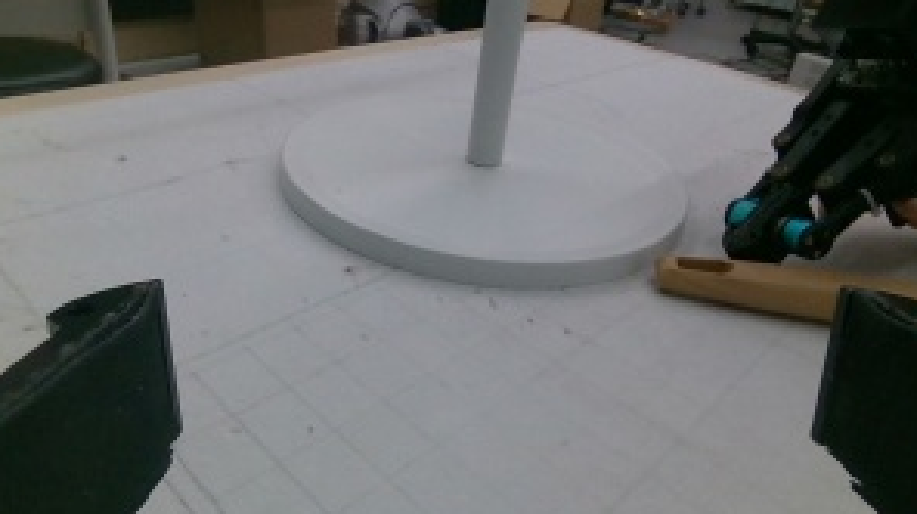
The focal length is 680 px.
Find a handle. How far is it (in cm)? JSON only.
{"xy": [779, 286], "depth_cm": 27.3}
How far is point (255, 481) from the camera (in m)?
0.18
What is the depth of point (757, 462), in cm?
20.4
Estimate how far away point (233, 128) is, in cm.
40.5
